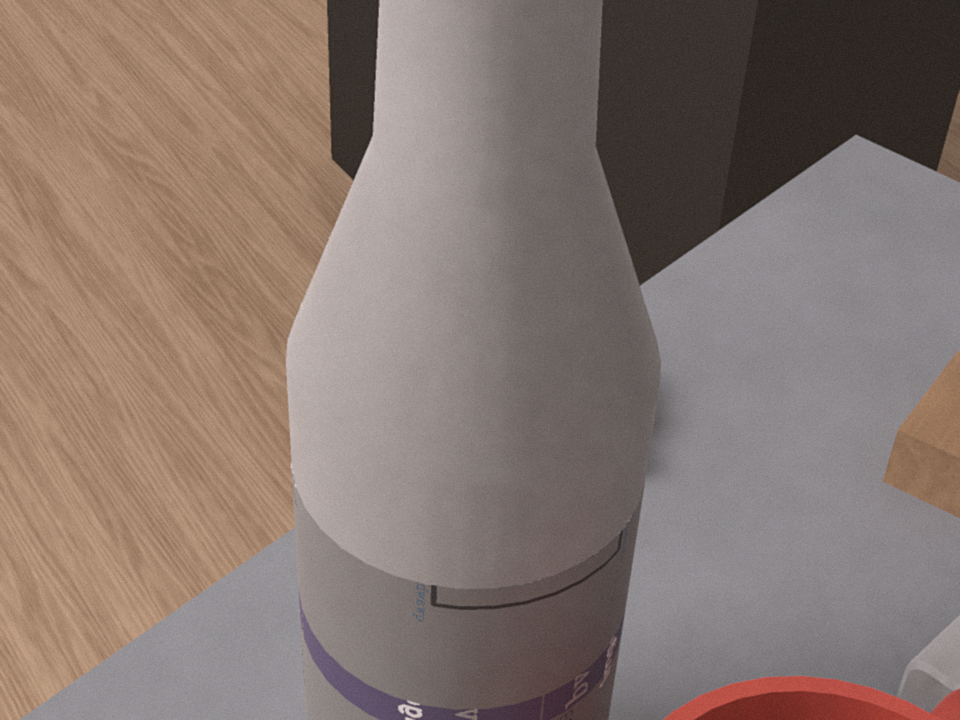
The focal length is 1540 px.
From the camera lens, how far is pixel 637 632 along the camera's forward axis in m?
0.381

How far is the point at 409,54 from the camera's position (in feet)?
0.655

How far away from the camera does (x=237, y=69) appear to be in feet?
7.044

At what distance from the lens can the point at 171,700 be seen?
360mm

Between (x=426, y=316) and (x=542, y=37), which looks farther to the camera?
(x=426, y=316)

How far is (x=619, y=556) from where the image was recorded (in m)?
0.254

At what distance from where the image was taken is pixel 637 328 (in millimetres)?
234

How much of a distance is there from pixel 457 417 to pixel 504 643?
4.8 centimetres

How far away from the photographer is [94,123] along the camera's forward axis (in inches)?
79.87

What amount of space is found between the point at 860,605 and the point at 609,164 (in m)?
1.078

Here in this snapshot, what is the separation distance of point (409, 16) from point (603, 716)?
0.485 ft

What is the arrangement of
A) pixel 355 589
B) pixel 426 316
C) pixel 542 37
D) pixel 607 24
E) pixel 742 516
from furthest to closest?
pixel 607 24 → pixel 742 516 → pixel 355 589 → pixel 426 316 → pixel 542 37

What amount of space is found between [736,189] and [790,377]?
0.878 metres

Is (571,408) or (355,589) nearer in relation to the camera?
(571,408)

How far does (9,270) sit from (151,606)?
0.552 meters

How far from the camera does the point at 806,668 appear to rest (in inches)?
14.74

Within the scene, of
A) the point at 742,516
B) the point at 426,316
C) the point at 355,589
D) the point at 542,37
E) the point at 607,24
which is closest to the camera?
the point at 542,37

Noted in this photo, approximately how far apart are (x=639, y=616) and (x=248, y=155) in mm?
1669

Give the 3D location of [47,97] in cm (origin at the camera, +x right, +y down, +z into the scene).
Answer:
(-58.2, -35.3, 207.3)

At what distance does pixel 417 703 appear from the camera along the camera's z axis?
0.260 meters

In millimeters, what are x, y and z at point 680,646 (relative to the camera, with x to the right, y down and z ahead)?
(49, 70, 378)

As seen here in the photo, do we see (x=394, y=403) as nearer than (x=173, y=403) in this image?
Yes

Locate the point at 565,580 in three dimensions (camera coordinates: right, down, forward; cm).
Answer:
(1.4, 3.5, 24.4)
